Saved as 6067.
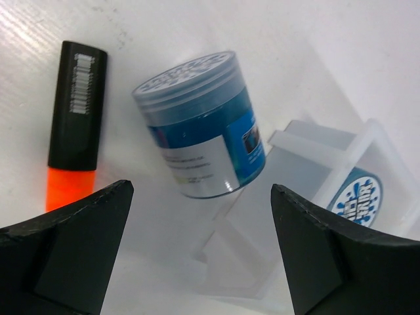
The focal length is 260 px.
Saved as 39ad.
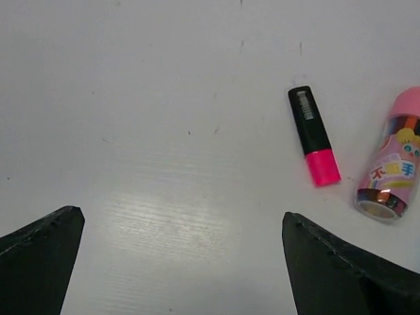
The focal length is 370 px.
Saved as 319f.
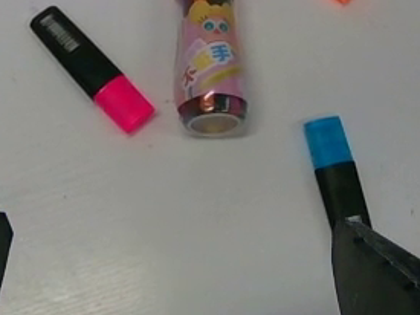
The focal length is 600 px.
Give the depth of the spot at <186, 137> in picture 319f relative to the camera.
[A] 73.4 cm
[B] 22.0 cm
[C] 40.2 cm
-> C
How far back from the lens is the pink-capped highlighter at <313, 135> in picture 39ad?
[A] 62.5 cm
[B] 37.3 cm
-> B
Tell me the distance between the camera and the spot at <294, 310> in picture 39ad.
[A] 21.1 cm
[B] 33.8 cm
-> B
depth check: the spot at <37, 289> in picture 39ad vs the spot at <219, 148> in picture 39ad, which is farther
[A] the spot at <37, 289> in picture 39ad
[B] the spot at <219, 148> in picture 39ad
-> B
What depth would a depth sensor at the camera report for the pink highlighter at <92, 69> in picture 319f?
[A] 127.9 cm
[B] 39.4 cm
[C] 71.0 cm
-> B
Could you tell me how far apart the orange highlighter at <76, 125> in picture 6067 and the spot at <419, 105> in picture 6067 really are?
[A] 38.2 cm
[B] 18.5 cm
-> A
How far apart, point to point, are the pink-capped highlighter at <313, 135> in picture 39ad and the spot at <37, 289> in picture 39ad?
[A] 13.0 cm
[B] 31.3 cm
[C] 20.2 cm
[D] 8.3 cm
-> B
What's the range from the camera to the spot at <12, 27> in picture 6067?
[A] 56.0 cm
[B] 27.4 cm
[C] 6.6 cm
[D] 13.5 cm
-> D
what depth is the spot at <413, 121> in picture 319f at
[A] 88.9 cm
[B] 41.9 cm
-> B
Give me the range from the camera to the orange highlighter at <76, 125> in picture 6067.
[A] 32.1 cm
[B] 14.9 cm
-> B
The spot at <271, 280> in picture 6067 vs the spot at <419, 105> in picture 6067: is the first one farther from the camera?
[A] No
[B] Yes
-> A
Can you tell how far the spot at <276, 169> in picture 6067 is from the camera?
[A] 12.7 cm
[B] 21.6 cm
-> B
